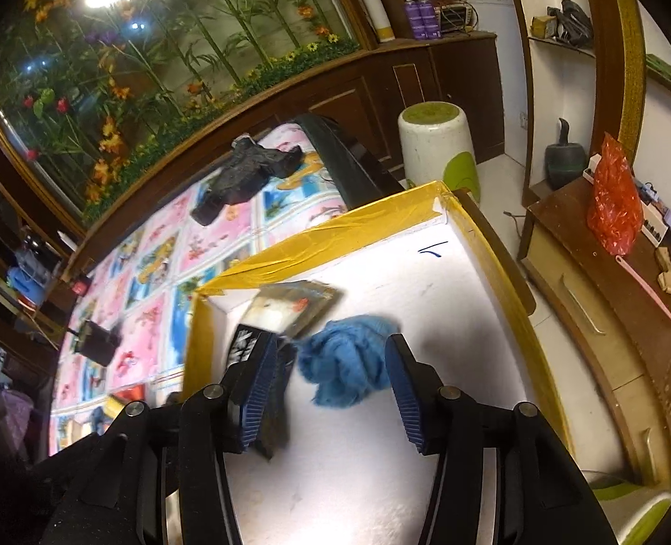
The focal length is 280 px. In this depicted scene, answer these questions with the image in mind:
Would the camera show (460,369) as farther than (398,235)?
No

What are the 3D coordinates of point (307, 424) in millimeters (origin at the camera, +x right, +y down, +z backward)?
(-18, 101, -163)

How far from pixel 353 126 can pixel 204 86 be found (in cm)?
71.1

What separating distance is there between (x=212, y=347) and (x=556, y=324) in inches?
39.77

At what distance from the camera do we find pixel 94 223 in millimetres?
1065

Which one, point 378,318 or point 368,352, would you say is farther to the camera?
point 378,318

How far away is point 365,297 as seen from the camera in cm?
19.8

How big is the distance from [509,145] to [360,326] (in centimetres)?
158.9

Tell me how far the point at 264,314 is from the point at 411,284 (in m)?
0.104

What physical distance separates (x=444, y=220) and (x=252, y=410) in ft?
0.597

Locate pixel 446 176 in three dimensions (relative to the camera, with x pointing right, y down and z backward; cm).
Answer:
(42.4, -36.4, -94.6)

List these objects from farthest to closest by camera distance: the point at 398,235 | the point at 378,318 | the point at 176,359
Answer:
the point at 176,359 > the point at 398,235 > the point at 378,318

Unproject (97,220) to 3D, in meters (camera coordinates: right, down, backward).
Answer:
(-1.283, -0.286, -1.059)

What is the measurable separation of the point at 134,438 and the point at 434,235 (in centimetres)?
21.1

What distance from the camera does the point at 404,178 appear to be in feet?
4.597

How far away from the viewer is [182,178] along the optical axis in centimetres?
106.9

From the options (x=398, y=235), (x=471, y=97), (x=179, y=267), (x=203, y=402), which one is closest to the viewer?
(x=203, y=402)

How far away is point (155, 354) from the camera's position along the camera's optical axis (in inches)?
10.56

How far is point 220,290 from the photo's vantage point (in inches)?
9.18

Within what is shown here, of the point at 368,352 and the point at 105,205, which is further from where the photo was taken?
the point at 105,205

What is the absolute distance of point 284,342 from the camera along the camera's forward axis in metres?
0.171

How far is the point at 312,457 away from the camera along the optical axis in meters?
0.148

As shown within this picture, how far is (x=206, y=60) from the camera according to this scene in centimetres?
82.3
